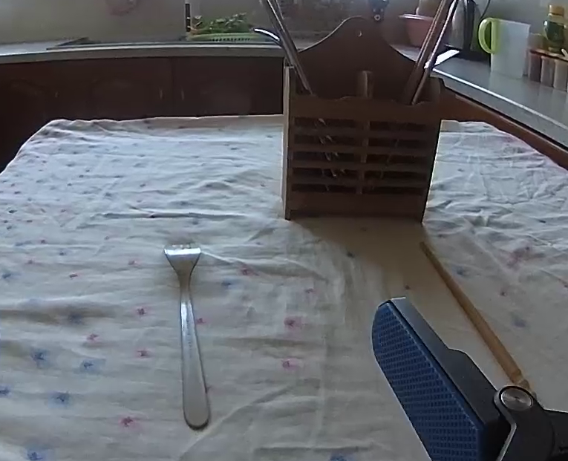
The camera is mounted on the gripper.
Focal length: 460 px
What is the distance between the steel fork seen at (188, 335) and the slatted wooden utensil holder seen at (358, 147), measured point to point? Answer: 0.226 m
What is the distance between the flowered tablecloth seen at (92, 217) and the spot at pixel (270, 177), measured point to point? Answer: 0.205 m
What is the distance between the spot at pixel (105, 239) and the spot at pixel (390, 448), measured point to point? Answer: 0.276 m
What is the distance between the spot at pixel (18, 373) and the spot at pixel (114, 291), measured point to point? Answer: 0.097 m
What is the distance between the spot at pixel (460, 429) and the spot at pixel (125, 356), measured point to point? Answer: 0.217 m
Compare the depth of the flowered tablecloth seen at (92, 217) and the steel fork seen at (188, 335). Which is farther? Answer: The flowered tablecloth
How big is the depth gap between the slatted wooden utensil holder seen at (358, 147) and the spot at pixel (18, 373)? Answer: 0.183 m
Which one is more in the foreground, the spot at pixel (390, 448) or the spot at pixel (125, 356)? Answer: The spot at pixel (390, 448)
